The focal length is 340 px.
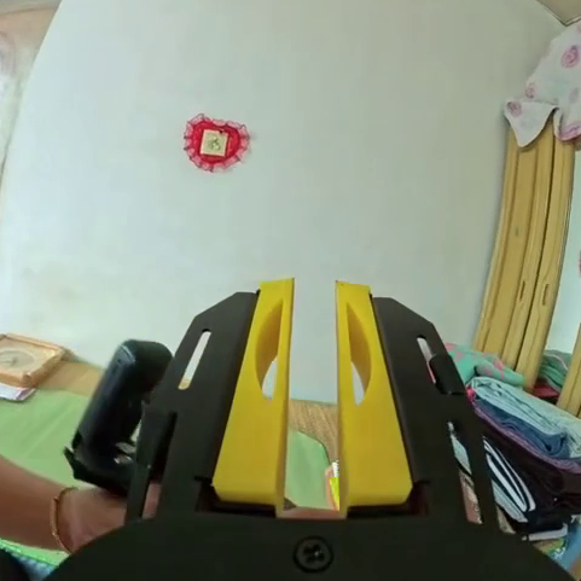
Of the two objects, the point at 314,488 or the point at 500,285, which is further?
the point at 500,285

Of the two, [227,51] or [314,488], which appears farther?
[227,51]

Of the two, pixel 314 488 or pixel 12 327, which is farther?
pixel 12 327

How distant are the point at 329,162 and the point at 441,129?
0.801m

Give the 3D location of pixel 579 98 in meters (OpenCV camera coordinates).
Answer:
(1.576, -1.076, 1.284)

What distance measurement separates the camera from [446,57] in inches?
72.48

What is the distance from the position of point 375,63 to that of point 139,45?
1461mm

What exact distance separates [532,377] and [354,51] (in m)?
2.235

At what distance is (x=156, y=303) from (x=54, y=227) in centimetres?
78.8

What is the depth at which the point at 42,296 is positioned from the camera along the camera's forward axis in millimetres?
1798

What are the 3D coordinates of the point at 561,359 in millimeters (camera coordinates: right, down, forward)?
(1587, 408, 1601)

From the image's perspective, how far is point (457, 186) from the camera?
2.004 meters

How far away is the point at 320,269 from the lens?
1.987 metres

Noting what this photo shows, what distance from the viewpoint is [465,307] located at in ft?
7.032

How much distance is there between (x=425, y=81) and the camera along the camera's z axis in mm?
1866

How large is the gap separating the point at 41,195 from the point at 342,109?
188.2 centimetres

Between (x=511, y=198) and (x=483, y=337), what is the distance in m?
0.956

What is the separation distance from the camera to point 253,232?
1909 millimetres

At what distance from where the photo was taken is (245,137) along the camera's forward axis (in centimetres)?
182.9

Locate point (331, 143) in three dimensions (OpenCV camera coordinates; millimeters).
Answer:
(231, -861, 1885)

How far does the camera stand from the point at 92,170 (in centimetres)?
175.0
